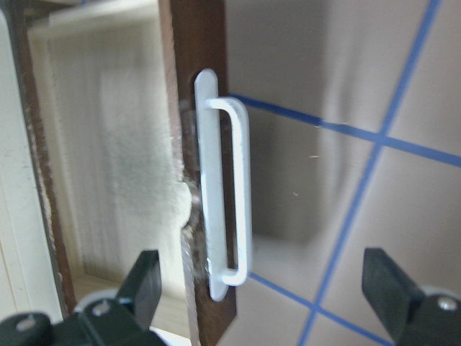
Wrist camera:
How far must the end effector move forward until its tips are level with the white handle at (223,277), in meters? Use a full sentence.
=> For the fingertips to be even with the white handle at (223,277), the arm must advance 0.13 meters.
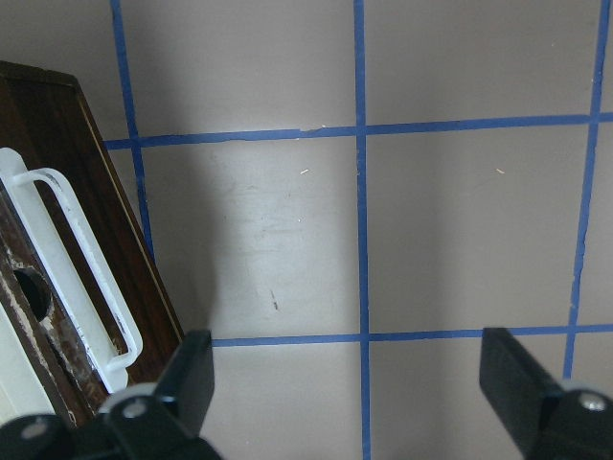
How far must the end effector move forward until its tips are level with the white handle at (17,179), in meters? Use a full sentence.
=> For the fingertips to be even with the white handle at (17,179), the arm must advance 0.16 meters.
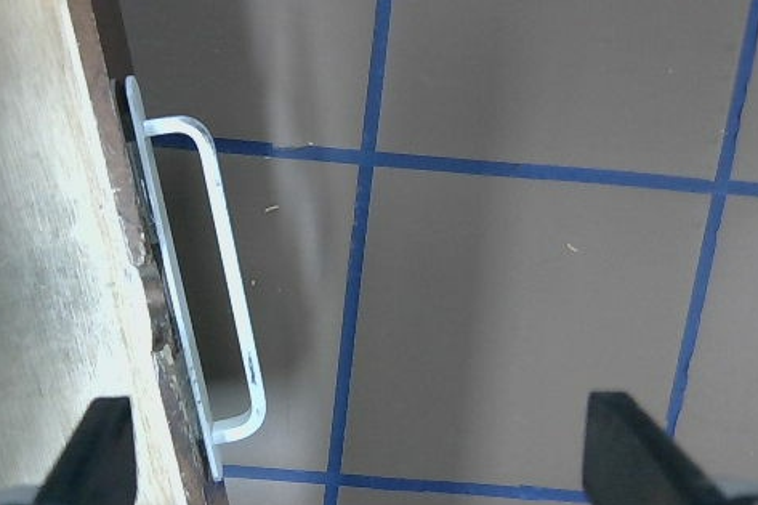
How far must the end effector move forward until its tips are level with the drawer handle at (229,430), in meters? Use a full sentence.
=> For the fingertips to be even with the drawer handle at (229,430), the arm must advance 0.26 meters.
